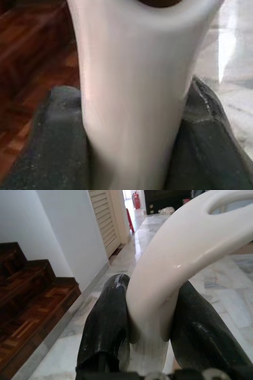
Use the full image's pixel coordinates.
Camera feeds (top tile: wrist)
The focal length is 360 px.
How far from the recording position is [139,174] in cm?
7.8

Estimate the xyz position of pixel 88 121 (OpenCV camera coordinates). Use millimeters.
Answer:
(-8, 5, 73)

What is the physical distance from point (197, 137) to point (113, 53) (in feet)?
0.075

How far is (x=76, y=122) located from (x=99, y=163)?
0.033ft

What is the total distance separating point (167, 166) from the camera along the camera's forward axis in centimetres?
7.4

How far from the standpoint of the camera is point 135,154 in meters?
0.075

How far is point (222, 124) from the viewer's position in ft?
0.258

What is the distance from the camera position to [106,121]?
70mm

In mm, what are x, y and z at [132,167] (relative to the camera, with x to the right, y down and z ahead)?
(1, 15, 77)

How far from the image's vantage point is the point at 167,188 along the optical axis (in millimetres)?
77

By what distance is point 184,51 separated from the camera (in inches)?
2.46

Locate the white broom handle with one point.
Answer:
(142, 48)

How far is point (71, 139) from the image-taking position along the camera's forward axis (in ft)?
0.243
